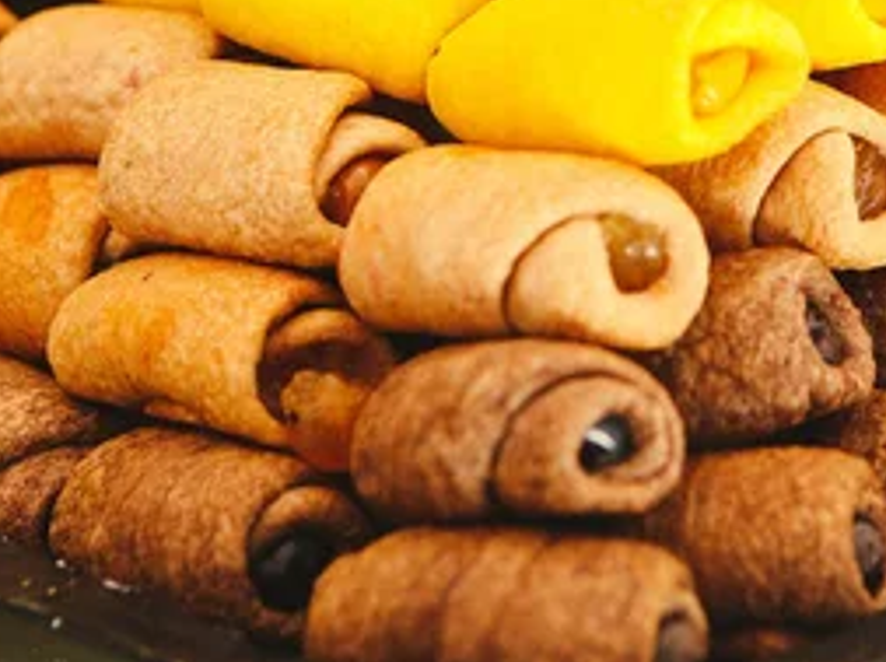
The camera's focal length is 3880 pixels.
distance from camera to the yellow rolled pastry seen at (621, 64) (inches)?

23.7 in

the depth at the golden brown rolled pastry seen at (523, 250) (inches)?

23.2 in

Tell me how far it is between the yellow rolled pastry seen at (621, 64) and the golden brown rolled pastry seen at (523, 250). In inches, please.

1.3 in

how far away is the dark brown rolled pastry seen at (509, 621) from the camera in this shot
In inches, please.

22.2 in

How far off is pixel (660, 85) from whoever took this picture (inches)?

23.6 in

